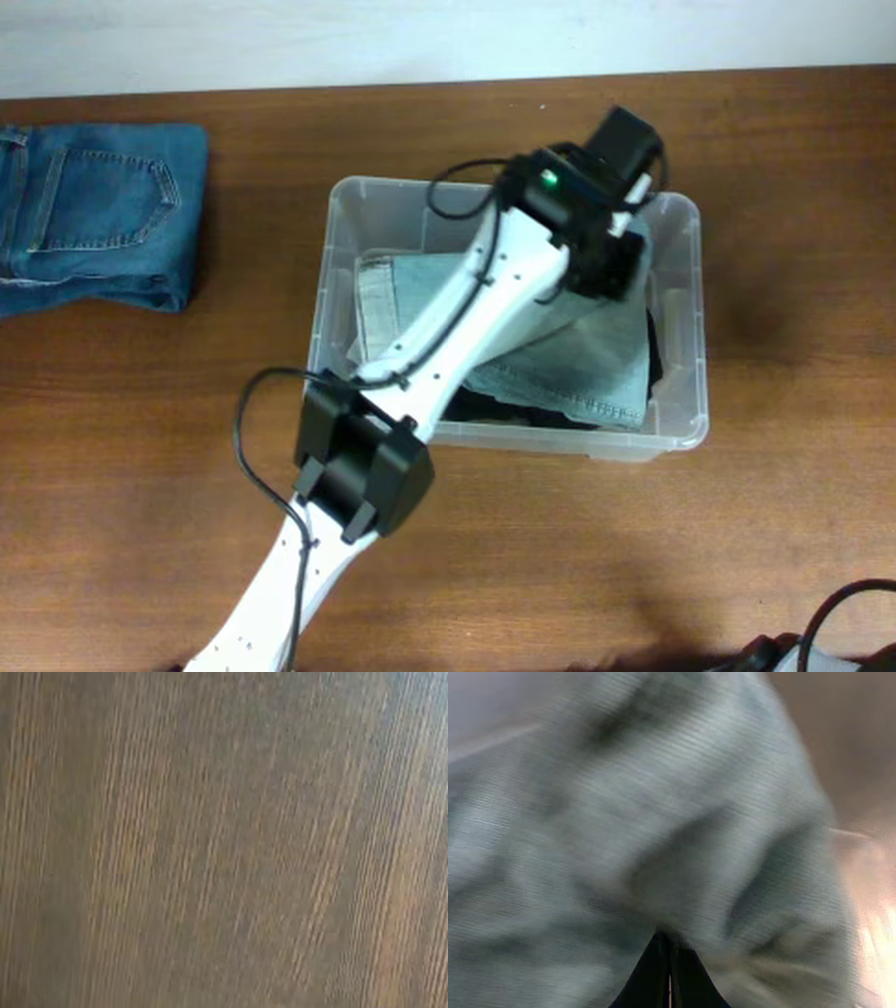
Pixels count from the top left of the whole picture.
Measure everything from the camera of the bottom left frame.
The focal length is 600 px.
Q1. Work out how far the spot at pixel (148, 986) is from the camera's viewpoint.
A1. 32.3 centimetres from the camera.

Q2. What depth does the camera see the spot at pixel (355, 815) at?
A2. 29.3 centimetres.

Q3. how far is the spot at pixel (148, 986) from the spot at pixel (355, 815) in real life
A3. Approximately 14.3 centimetres.

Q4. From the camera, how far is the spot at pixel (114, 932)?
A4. Maybe 32.0 centimetres.

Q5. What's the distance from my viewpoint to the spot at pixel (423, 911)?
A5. 29.7 centimetres, roughly.

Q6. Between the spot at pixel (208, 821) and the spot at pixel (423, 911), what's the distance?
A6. Somewhere around 11.9 centimetres.

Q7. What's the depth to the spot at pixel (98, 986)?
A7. Estimated at 32.7 centimetres.

